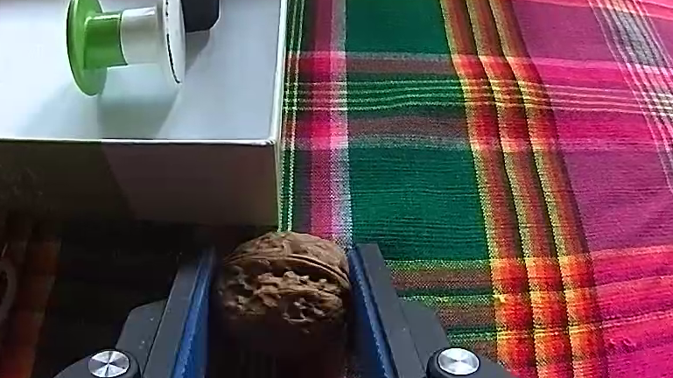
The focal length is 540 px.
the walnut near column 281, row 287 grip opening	2.7 centimetres
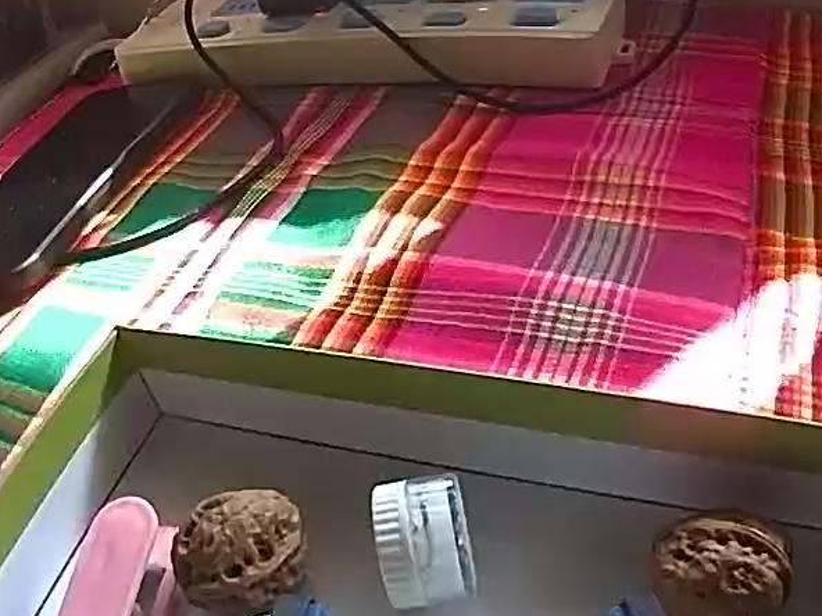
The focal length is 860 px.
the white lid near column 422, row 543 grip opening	1.9 centimetres
